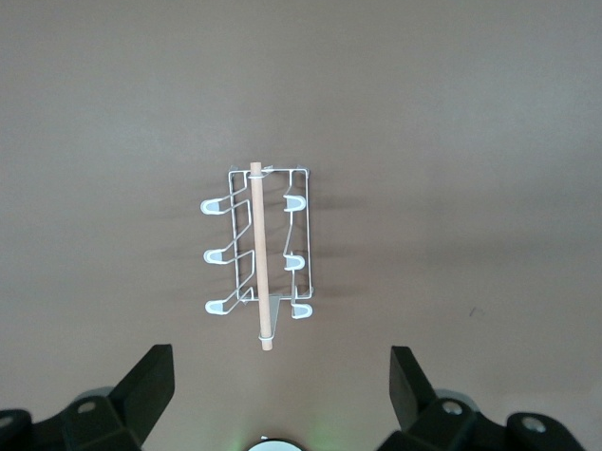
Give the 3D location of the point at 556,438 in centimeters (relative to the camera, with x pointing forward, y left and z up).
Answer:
(9.0, -6.4, -5.3)

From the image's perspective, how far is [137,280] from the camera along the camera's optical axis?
66.4cm

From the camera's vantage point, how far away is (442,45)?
0.589 m

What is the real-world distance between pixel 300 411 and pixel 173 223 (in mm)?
432

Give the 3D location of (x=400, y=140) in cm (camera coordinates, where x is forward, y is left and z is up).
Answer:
(61.6, -16.6, 14.3)

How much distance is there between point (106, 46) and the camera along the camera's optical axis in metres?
0.595

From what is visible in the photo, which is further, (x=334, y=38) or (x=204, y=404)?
(x=204, y=404)

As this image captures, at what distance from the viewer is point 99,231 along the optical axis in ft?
2.126

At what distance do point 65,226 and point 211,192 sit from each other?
10.49 inches

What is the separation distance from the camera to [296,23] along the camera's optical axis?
0.586 metres

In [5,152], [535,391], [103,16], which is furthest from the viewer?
[535,391]

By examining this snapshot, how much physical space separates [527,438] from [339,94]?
1.903ft

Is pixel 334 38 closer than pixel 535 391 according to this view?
Yes

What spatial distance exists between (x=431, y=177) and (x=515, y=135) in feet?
0.507

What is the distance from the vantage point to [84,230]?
0.648 meters

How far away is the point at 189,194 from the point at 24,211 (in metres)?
0.293

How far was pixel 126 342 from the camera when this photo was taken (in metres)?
0.685

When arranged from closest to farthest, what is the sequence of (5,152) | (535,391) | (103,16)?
(103,16)
(5,152)
(535,391)

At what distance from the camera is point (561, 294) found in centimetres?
66.2

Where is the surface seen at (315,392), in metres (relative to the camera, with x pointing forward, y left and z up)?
(0.701, -0.028, -0.321)

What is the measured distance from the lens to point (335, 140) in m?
0.618

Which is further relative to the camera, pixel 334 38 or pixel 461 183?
pixel 461 183

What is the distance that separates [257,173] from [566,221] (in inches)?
21.85
